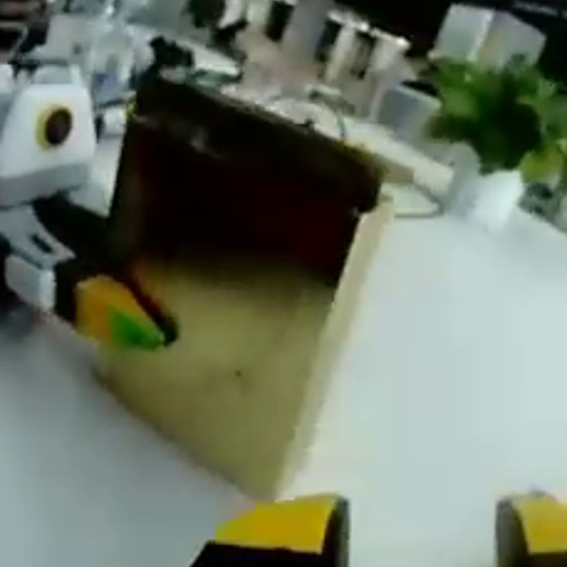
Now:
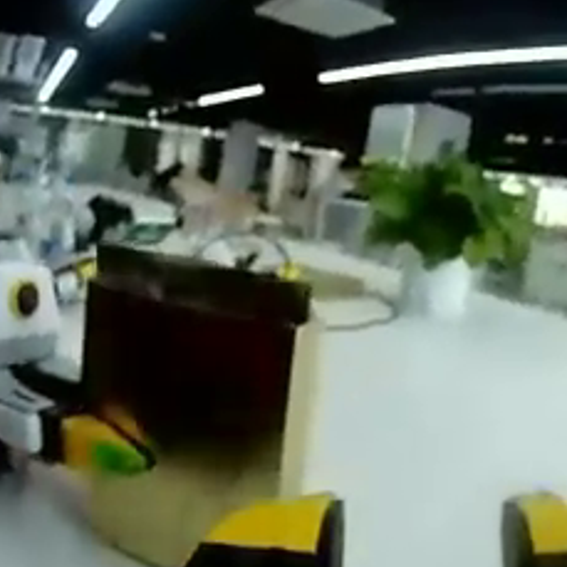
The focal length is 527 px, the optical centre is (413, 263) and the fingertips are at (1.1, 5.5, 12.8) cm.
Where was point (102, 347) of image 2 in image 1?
[134, 194]
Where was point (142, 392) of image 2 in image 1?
[173, 252]
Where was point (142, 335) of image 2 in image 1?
[178, 187]
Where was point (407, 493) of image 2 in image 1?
[427, 400]
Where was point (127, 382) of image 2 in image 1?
[157, 239]
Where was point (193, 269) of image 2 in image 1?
[251, 120]
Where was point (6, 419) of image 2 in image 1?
[19, 272]
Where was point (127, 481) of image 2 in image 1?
[144, 353]
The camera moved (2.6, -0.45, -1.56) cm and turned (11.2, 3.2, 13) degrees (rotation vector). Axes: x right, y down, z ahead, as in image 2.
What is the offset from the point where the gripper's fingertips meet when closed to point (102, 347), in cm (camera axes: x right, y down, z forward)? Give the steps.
In image 1: (134, 194)
Lens distortion: too large to triangulate
Depth by eye ≈ 21.9 cm
Right of the camera ≈ -15.0 cm
Down from the camera ≈ 4.1 cm
From the fingertips = (right, down, depth) − fingertips = (-15.0, 4.1, 21.9) − (1.1, 5.5, 12.8) = (-16.1, -1.4, 9.1) cm
Between the fingers? no
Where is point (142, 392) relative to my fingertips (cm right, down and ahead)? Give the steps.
In image 1: (173, 252)
Lens distortion: too large to triangulate
Depth by eye ≈ 21.7 cm
Right of the camera ≈ -12.7 cm
Down from the camera ≈ 6.0 cm
From the fingertips = (right, down, depth) − fingertips = (-12.7, 6.0, 21.7) − (1.1, 5.5, 12.8) = (-13.8, 0.5, 8.9) cm
Between the fingers? no
